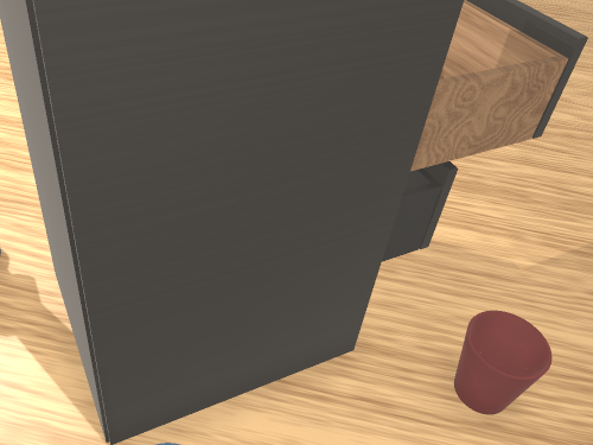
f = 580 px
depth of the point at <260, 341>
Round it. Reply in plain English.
Roughly 0.62 m.
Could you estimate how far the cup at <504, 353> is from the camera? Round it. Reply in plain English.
Looks like 0.72 m.
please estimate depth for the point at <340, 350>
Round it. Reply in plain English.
0.72 m or so.
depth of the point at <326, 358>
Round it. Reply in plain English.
The point at <326, 358> sits about 0.72 m away.
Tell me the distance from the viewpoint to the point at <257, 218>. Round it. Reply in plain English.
Maybe 0.49 m.
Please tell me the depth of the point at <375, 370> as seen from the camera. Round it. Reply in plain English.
0.72 m, roughly.
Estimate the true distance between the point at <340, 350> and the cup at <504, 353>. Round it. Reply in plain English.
~0.19 m
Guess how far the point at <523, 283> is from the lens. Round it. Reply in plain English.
Roughly 0.87 m.
